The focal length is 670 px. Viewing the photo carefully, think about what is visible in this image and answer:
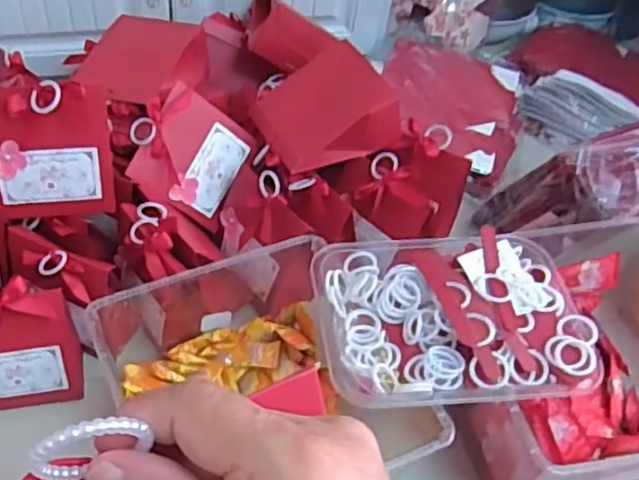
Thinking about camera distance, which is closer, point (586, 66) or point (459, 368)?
point (459, 368)

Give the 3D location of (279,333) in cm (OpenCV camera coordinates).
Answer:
(-5.2, 11.9, 83.4)

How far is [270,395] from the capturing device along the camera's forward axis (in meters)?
0.227

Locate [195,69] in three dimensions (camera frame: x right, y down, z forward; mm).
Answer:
(-191, -259, 1027)

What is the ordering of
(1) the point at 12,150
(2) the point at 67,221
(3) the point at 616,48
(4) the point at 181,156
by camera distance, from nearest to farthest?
(1) the point at 12,150
(2) the point at 67,221
(4) the point at 181,156
(3) the point at 616,48

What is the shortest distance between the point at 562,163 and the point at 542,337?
337 mm

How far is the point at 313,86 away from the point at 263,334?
1.254 feet

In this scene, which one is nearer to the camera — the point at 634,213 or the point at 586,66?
the point at 634,213

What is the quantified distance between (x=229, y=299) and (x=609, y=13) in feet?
3.491

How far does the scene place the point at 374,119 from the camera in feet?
3.108

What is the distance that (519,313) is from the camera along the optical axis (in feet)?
2.310

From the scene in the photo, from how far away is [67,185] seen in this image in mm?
792

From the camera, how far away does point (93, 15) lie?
1110mm

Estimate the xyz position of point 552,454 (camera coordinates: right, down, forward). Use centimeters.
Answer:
(24.4, 22.9, 72.8)

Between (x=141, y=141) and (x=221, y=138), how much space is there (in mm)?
122

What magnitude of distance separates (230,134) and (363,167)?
0.196m

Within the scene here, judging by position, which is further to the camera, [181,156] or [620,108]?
[620,108]

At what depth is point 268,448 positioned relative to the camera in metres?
0.174

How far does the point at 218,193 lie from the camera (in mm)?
973

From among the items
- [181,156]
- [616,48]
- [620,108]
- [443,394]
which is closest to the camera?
[443,394]

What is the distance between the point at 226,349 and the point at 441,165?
1.364ft

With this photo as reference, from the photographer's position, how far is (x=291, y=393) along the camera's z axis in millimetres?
230

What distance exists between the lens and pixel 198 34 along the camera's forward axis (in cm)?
101.8
